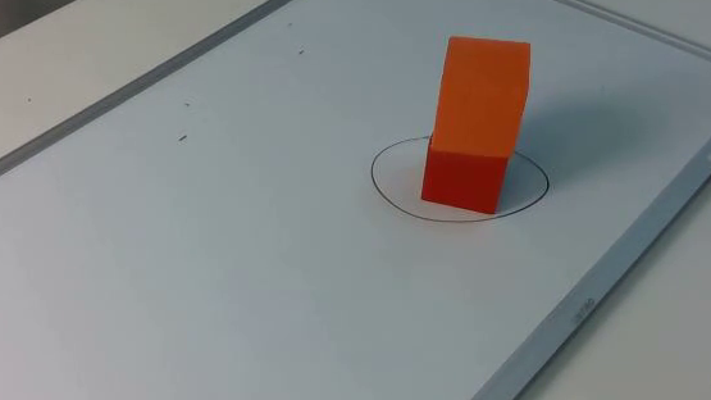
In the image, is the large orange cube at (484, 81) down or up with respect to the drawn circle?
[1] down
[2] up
2

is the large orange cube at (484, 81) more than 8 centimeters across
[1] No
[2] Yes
1

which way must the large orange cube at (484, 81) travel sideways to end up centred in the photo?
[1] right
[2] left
2

